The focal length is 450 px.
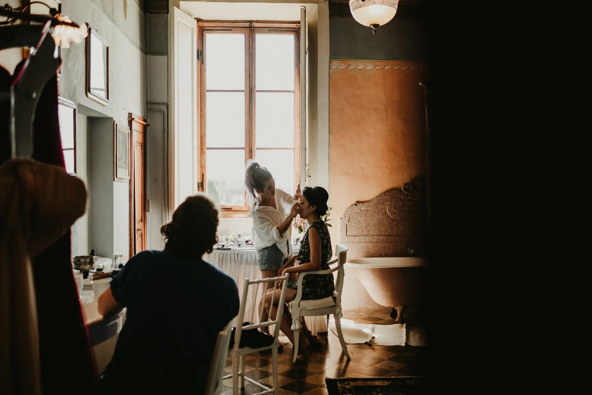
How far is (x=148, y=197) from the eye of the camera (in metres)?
5.42

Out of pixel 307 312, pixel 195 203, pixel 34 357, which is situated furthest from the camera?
pixel 307 312

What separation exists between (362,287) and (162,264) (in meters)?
4.02

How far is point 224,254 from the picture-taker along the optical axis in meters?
4.31

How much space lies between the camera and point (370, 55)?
5485 mm

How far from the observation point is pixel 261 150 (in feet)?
20.0

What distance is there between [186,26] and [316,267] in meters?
3.73

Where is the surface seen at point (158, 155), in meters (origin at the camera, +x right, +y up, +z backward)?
(-1.66, 0.51, -5.43)

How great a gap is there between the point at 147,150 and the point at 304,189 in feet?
8.39

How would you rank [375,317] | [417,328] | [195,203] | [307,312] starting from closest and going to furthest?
[195,203] → [307,312] → [417,328] → [375,317]

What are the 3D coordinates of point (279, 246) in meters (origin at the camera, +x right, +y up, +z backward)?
(-0.14, -0.42, -3.87)

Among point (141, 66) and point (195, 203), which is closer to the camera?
point (195, 203)

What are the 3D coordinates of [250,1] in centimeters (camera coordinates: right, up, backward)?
(-56, 241, -554)

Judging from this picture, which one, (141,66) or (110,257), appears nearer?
(110,257)

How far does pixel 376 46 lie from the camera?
5493 mm

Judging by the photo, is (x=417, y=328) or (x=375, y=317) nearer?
(x=417, y=328)

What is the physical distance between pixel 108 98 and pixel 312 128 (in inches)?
92.6

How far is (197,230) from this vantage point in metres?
1.75

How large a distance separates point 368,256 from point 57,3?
13.2 feet

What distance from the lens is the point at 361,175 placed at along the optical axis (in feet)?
18.1

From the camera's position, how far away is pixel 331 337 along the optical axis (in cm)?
430

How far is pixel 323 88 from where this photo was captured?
543 centimetres

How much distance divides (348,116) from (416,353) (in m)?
2.87
